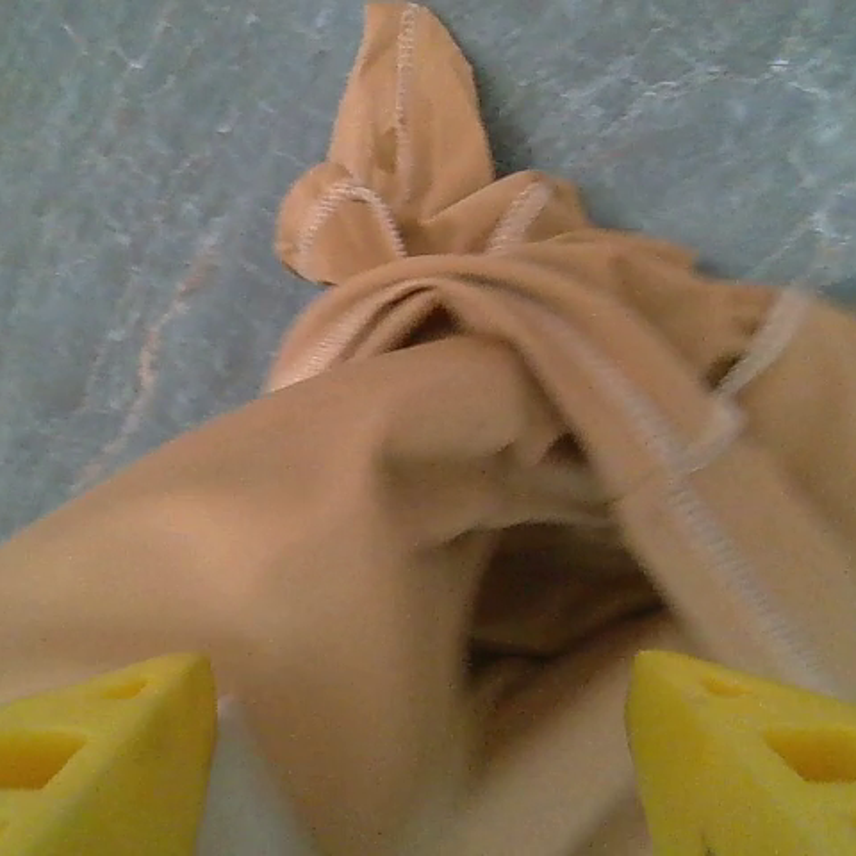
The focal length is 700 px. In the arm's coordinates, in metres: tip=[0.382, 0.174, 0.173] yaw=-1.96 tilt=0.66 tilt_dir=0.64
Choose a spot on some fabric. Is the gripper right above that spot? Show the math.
Fabric: at (543, 453)
Spot straight below the gripper: (689, 480)
Error right in the picture ≈ -0.012 m
Error up in the picture ≈ 0.021 m
Picture right, in the arm's axes = (cos(yaw), sin(yaw)) = (cos(-1.96), sin(-1.96)) = (-0.379, -0.925)
Picture up, in the arm's axes = (-sin(yaw), cos(yaw)) = (0.925, -0.379)
Move = error right × picture right + error up × picture up = -0.012 × (-0.379, -0.925) + 0.021 × (0.925, -0.379) = (0.024, 0.003) m
Goal = tip + move = (0.382, 0.174) + (0.024, 0.003) = (0.406, 0.177) m
Distance to move = √(0.024² + 0.003²) = 0.024 m
Lined up (within 0.02 m)? 0.024 ≥ 0.02, so no
